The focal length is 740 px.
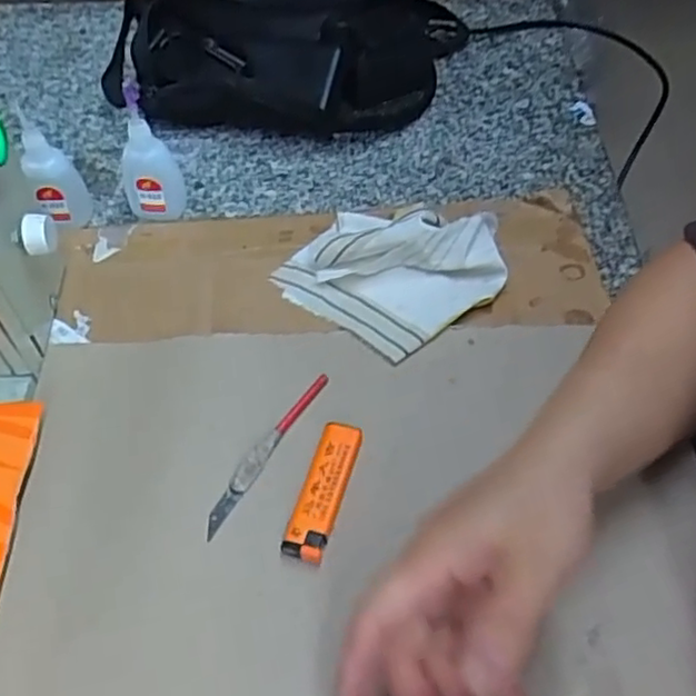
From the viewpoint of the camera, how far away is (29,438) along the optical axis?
43.2cm

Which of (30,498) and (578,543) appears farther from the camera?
(30,498)

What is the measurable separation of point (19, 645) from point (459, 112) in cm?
53.0

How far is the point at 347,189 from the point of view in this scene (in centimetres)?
59.8

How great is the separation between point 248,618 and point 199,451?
10.3 cm

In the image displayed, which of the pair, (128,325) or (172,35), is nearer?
(128,325)

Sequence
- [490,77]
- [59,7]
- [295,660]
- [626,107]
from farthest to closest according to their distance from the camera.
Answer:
[626,107] → [59,7] → [490,77] → [295,660]

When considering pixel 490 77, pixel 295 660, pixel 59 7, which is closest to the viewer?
pixel 295 660

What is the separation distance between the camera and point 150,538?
409mm

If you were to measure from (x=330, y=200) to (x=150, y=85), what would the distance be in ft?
0.591

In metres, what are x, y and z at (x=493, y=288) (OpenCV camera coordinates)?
(0.100, -0.041, 0.510)

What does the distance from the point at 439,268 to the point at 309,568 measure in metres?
0.223

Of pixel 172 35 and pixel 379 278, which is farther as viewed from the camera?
pixel 172 35

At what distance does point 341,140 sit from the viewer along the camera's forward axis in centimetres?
63.5

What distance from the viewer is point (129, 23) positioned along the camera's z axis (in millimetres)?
733

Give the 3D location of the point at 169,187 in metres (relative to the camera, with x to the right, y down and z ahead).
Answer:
(-0.135, -0.122, 0.560)

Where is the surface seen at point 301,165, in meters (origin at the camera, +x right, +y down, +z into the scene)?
(-0.039, -0.154, 0.621)

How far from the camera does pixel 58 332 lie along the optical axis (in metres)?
0.505

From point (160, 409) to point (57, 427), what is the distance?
61 millimetres

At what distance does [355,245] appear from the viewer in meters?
0.510

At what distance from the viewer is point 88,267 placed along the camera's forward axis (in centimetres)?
54.2

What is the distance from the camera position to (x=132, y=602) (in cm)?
38.8

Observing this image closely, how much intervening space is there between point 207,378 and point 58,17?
0.511 metres
